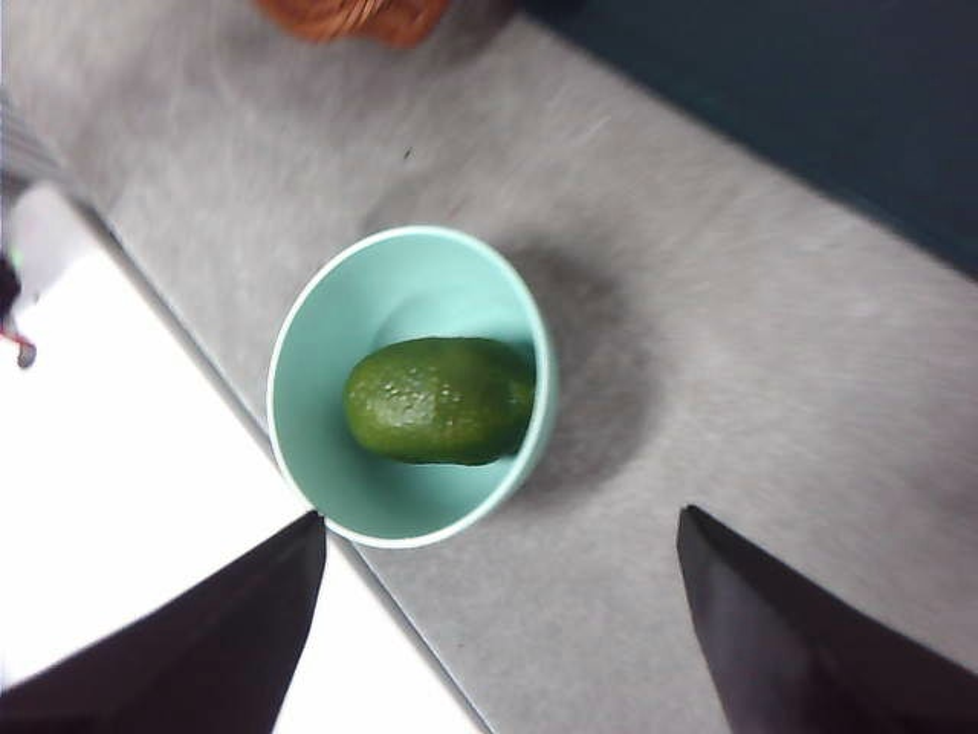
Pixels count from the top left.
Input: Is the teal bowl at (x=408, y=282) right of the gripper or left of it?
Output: left
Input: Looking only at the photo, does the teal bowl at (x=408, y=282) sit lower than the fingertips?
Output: no
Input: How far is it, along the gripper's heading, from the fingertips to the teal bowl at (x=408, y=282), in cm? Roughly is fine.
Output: 18
